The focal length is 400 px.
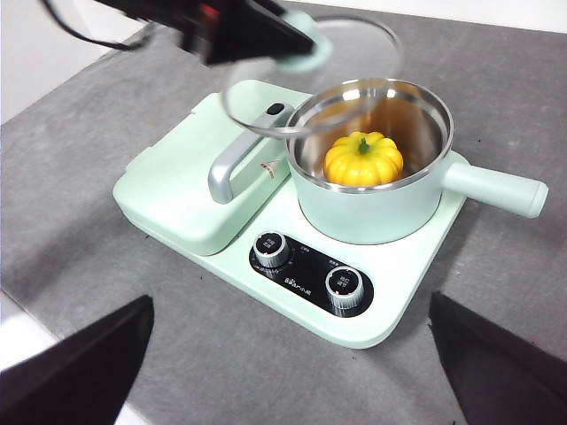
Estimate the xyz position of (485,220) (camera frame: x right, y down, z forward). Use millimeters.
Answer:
(220, 11, 452)

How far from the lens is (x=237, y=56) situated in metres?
0.322

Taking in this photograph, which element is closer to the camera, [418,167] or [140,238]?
[418,167]

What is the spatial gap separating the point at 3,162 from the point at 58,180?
142 mm

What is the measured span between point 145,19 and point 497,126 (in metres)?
0.452

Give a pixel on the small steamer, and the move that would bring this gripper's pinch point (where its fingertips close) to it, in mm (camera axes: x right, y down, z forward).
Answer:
(381, 212), offset (80, -28, 232)

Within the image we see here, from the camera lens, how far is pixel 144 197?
446mm

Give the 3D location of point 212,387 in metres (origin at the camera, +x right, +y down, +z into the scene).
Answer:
(-0.076, 0.171, 0.390)

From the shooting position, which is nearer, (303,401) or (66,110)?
(303,401)

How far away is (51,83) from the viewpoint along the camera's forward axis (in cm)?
82.1

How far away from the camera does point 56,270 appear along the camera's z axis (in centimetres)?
51.5

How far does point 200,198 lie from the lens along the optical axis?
16.86 inches

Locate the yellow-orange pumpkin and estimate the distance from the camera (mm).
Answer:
(363, 158), 401 mm

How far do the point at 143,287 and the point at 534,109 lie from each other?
1.835 feet

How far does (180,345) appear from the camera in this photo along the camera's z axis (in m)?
0.423

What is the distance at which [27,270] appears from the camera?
52.4 centimetres

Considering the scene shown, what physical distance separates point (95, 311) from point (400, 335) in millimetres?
343

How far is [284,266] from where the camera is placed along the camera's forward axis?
1.291 ft
